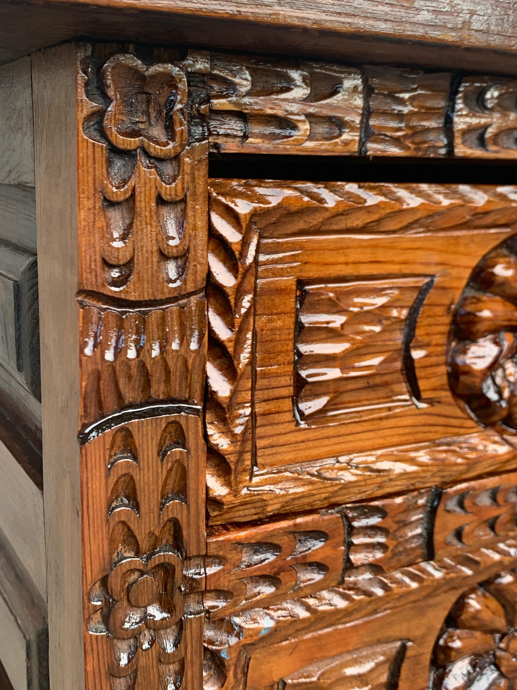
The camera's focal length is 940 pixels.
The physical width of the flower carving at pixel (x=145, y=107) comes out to 5 centimeters.
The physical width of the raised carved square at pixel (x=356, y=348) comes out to 7 centimeters.
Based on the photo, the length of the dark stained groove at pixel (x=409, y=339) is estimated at 7 centimeters.
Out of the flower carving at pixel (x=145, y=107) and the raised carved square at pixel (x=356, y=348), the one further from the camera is the raised carved square.
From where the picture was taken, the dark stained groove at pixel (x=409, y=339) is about 50 centimeters away.
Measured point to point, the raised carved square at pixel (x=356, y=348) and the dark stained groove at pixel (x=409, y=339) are 3 centimeters apart.
